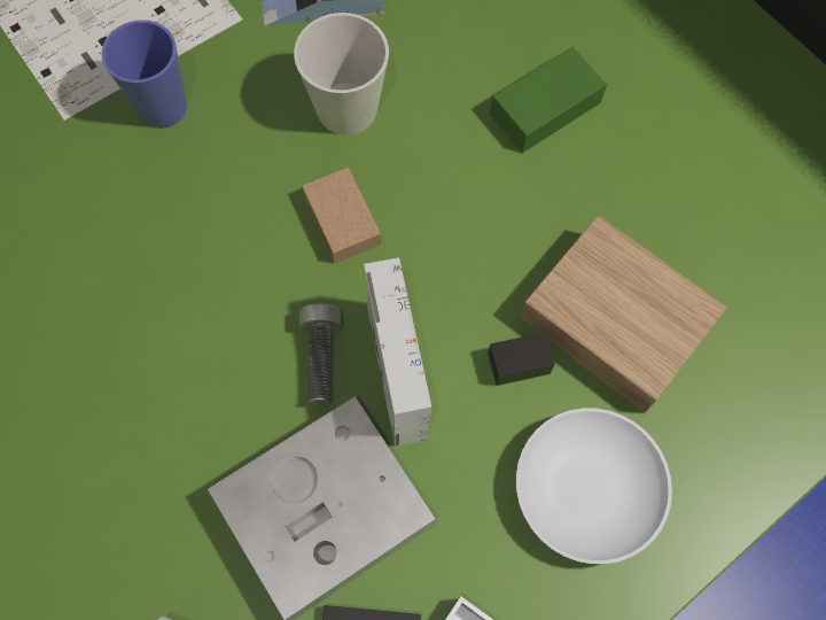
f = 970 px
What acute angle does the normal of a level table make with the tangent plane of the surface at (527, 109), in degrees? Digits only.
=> 90
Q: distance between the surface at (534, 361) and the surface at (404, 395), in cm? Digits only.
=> 15.5
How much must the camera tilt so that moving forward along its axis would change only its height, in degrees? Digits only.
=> 20
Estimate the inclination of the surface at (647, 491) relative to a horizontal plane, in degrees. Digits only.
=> 39
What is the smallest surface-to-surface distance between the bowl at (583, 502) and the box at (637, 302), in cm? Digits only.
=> 2.2
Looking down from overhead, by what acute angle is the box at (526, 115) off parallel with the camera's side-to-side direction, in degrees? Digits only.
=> 35
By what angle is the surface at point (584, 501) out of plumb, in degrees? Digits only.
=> 90
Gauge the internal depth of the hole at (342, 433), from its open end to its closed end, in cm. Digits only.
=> 0.6
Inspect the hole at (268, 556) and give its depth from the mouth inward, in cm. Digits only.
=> 0.5
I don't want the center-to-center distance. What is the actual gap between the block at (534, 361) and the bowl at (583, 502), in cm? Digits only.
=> 4.3
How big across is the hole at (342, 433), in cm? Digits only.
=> 1.3
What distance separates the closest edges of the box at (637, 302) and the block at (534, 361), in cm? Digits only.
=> 0.5
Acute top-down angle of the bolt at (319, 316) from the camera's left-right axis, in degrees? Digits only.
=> 89
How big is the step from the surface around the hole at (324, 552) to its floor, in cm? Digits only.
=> 3.1
